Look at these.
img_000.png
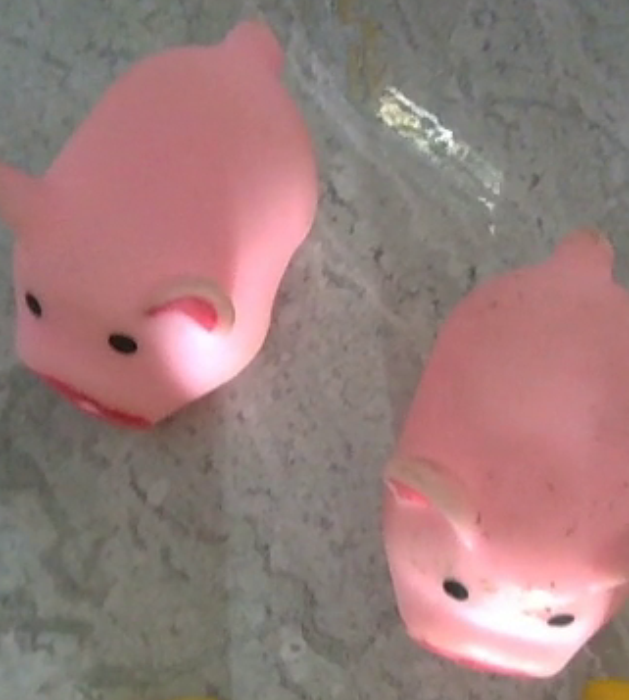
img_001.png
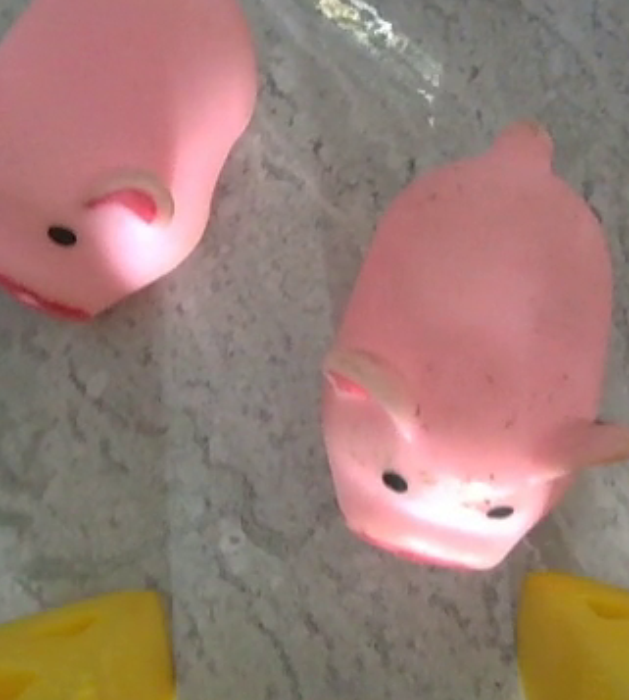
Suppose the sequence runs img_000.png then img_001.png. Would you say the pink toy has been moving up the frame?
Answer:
yes
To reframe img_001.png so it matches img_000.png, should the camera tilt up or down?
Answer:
up
